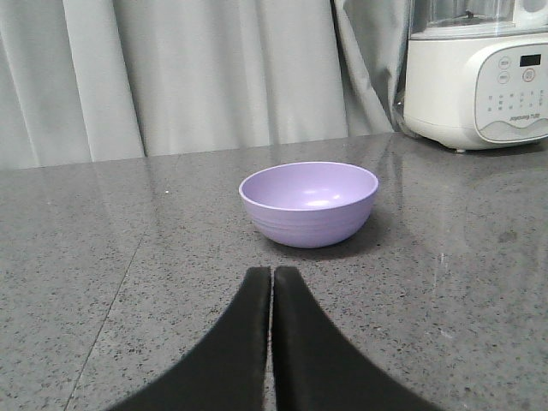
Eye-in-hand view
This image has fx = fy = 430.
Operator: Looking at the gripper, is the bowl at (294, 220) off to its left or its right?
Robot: Right.
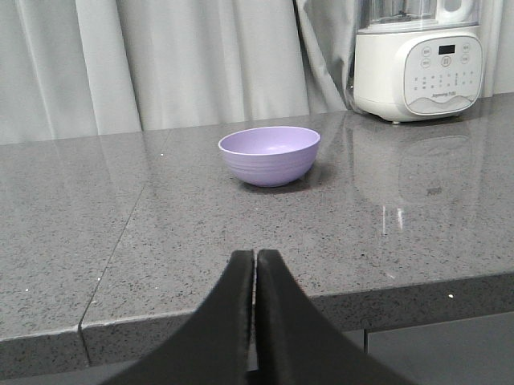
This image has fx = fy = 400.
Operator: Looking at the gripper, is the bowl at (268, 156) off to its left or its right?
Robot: Right.
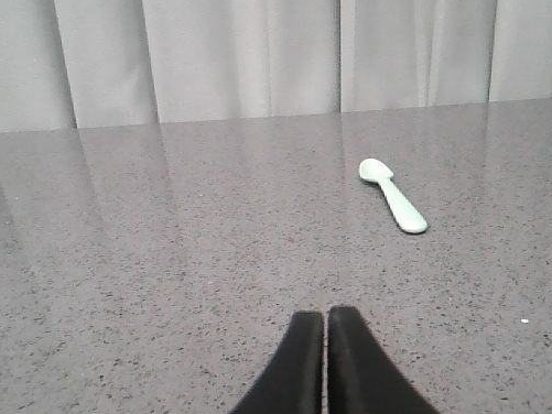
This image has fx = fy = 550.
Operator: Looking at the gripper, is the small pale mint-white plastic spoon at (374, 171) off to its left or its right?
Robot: Right.
